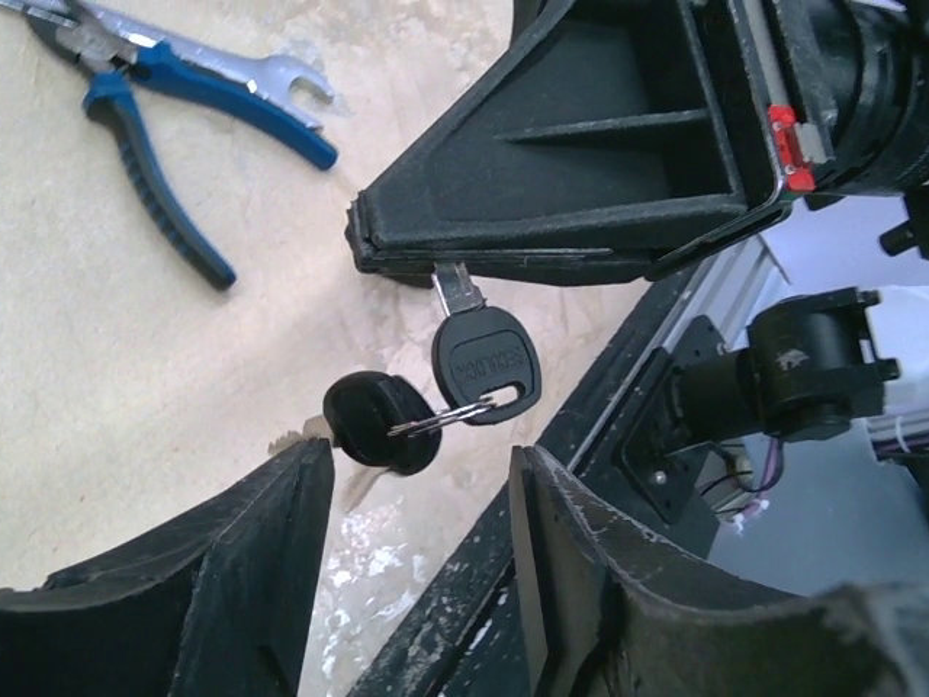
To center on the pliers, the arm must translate left.
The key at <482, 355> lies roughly 3.5 centimetres from the fingertips.
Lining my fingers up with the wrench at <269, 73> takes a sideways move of 9.6 centimetres left.
